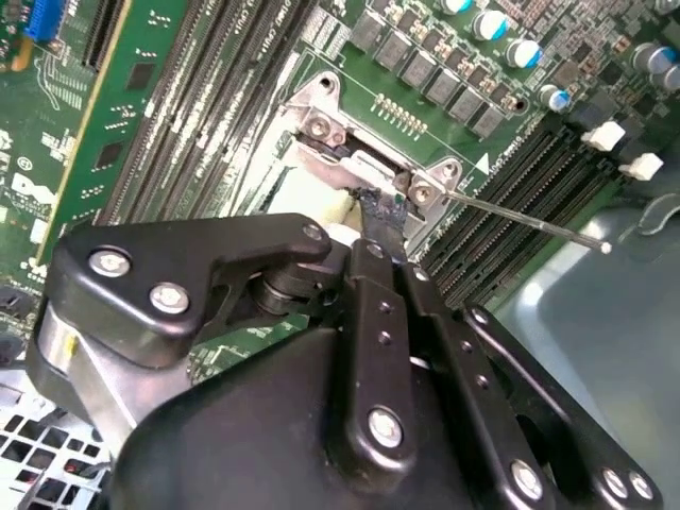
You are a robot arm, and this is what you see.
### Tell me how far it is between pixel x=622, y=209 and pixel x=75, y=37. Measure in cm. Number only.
20.8

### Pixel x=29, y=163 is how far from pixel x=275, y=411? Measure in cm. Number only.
15.7

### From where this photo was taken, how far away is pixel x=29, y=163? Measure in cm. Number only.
16.1

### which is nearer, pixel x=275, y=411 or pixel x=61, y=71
pixel x=275, y=411

